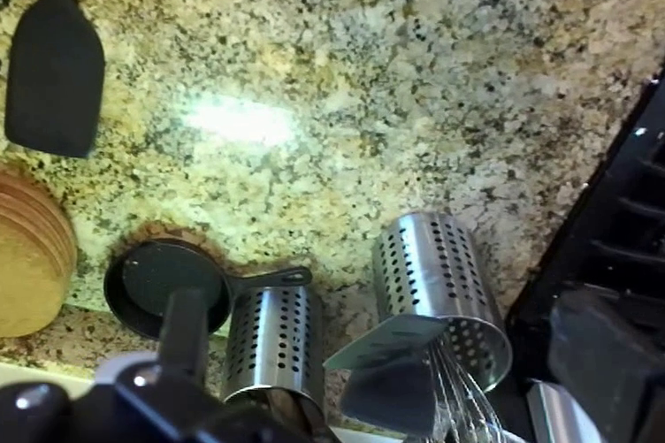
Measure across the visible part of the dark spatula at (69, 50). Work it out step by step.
Physical size: about 9.1 cm
Edges: (11, 45), (104, 53)
Size in the image = sqrt((104 - 11)^2 + (53 - 45)^2) = 93 px
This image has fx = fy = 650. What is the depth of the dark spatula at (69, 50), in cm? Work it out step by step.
Depth = focal length * physical size / size in the image = 650 * 9.1 / 93 = 63.6 cm
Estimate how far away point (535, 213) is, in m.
0.721
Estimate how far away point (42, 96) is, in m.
0.661
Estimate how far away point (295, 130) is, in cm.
67.9
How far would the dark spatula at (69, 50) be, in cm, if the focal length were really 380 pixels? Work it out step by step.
Depth = focal length * physical size / size in the image = 380 * 9.1 / 93 = 37.2 cm
